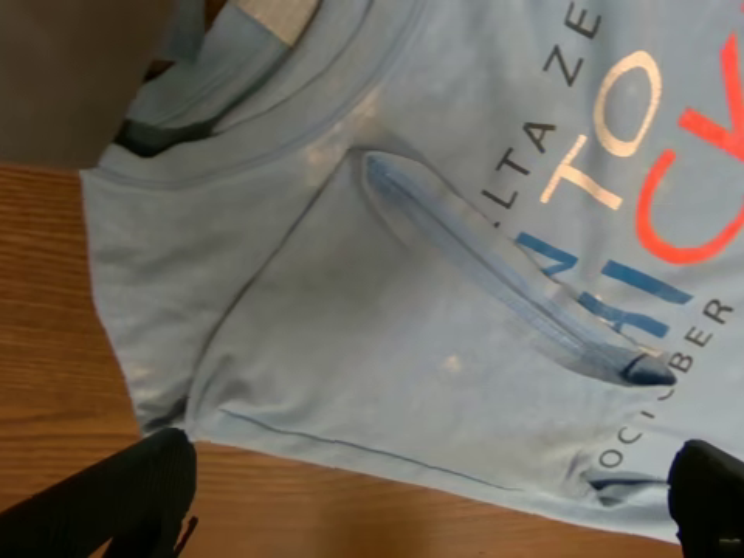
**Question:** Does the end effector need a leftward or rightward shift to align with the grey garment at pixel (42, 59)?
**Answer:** left

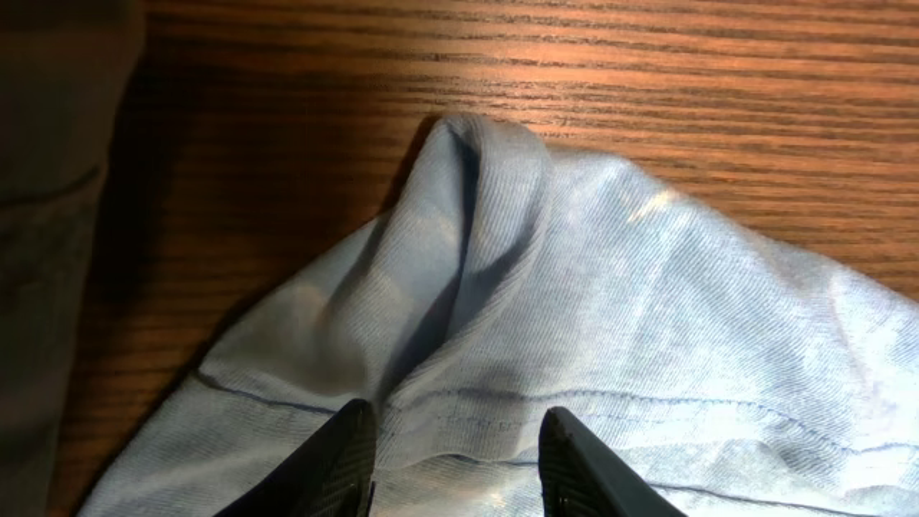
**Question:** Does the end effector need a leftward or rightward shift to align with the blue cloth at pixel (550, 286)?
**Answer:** right

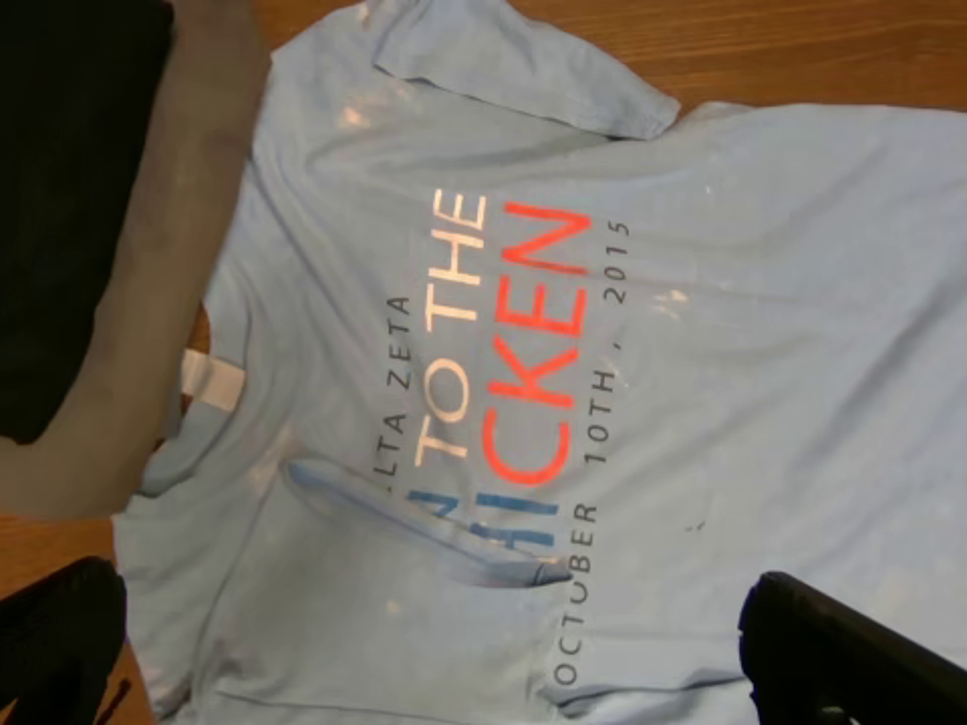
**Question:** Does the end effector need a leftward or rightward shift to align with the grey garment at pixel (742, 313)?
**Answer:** right

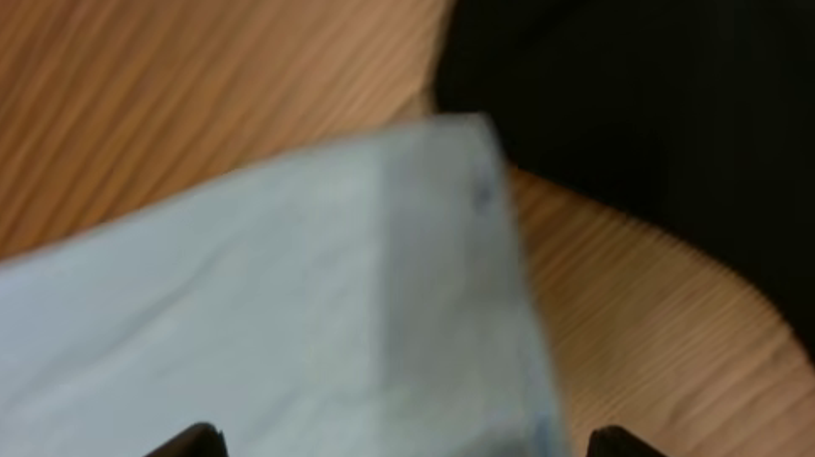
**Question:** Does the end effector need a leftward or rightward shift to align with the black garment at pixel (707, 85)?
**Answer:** right

